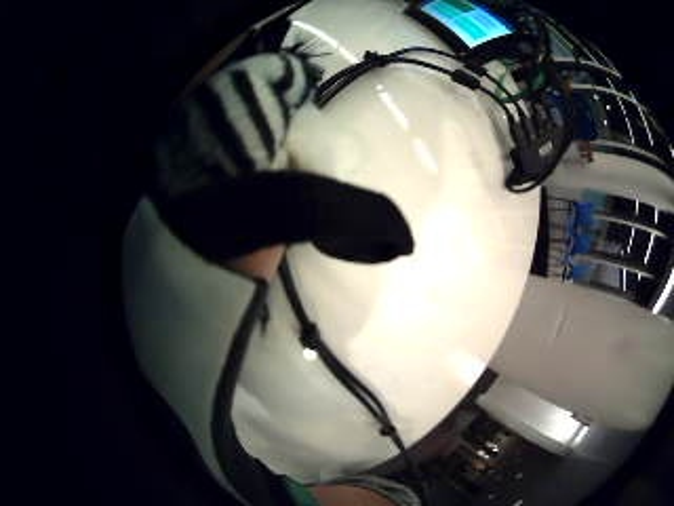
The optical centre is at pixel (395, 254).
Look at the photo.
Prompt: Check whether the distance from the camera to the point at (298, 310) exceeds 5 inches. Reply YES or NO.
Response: NO

